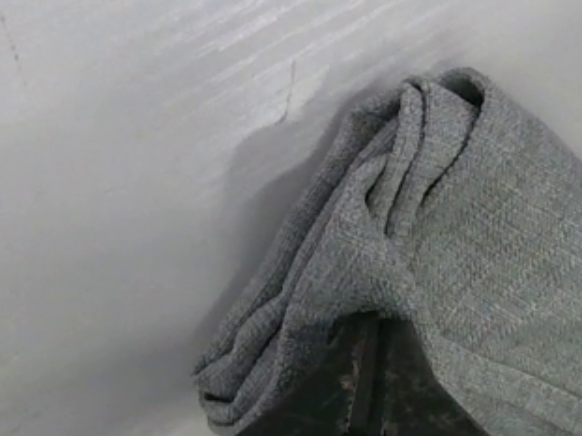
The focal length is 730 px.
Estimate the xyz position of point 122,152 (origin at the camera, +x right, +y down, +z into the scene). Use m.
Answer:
(-0.030, -0.012, 0.140)

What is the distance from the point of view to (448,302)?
0.161 m

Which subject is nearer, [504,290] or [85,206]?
[85,206]

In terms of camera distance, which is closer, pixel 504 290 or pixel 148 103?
pixel 148 103

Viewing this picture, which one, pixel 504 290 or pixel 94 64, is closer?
pixel 94 64

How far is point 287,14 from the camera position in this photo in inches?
5.68

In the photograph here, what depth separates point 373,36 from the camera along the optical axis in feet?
0.498

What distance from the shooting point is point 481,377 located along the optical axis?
0.171 meters

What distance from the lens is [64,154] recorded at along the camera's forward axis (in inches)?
5.37

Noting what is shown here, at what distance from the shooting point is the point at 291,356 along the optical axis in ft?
0.467

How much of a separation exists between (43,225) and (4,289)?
0.52 inches

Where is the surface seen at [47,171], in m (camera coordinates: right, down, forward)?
(-0.042, -0.008, 0.136)

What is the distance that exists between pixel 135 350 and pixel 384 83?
0.075m

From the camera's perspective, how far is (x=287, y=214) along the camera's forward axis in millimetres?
153

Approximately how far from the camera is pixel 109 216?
0.466 feet

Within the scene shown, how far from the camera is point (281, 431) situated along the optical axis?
87mm

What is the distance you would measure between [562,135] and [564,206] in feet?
0.091

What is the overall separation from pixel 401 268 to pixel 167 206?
1.82 inches

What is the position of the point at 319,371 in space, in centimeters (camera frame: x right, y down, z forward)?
(0.4, 2.3, 11.0)

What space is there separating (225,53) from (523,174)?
0.065 metres
